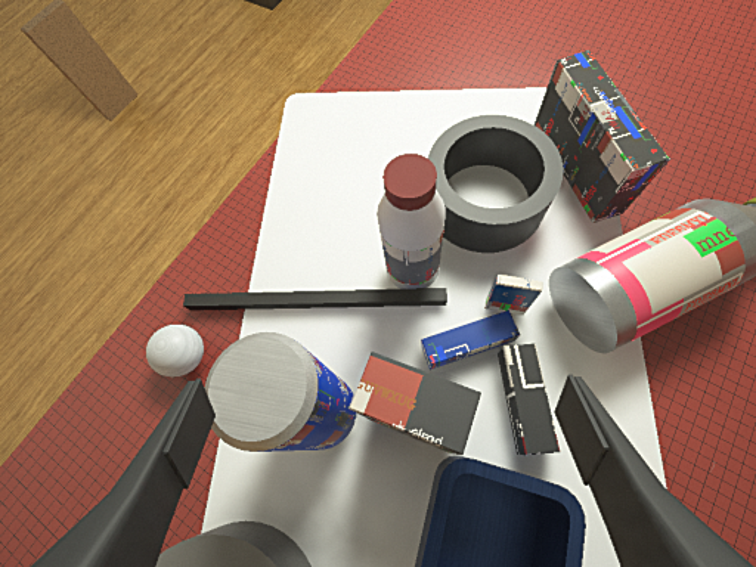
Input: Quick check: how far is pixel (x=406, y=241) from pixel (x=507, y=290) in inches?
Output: Around 3.2 inches
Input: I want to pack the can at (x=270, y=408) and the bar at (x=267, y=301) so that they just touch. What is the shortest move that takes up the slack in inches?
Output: Around 2.2 inches
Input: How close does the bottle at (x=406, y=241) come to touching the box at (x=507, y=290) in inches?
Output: Around 1.7 inches
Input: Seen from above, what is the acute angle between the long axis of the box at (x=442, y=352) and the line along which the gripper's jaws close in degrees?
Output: Around 17°
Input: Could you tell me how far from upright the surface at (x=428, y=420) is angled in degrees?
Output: Around 90°
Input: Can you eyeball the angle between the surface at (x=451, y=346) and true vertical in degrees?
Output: Around 90°
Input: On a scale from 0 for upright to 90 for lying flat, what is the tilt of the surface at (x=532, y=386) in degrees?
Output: Around 90°
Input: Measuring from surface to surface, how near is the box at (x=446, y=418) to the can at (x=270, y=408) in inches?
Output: Around 0.4 inches
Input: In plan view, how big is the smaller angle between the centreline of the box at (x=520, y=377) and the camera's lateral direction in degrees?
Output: Around 85°
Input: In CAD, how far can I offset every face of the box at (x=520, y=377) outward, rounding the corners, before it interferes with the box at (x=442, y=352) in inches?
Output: Around 0.2 inches
